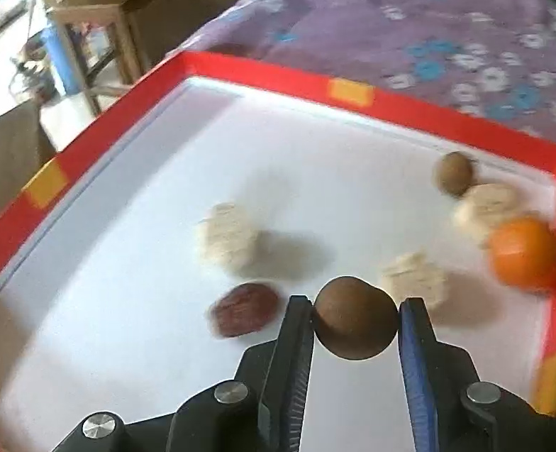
(1) Is the surface at (512, 97) more remote from the camera than the surface at (35, 180)? Answer yes or no.
Solution: Yes.
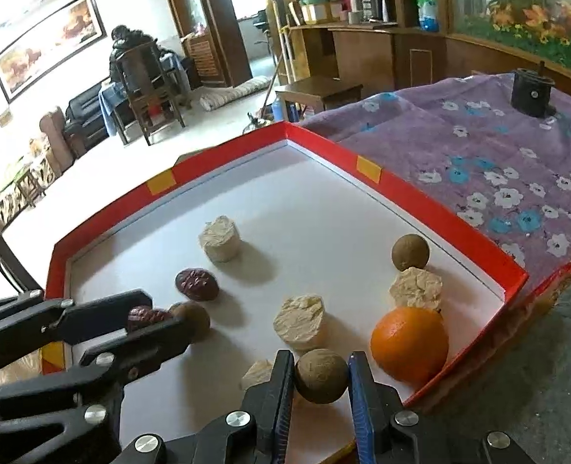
(2) Is the surface at (479, 398) more remote from the camera than the surface at (473, 103)? Answer yes or no.
Solution: No.
